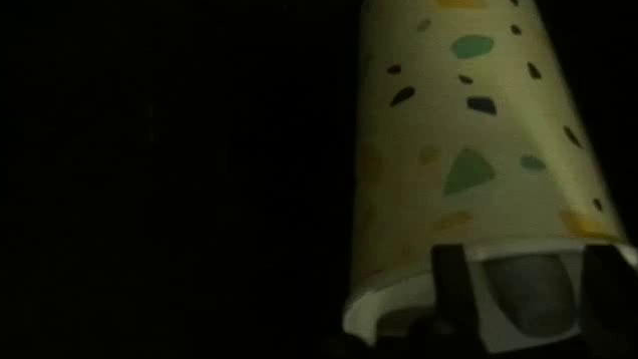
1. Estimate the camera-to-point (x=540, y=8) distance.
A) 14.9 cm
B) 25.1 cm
B)
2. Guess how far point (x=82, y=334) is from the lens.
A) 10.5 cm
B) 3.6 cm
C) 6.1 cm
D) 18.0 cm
D)
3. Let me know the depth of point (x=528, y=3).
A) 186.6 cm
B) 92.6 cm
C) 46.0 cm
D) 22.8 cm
D)
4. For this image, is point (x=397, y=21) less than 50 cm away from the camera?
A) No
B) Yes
B)
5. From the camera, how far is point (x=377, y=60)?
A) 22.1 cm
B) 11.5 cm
A)
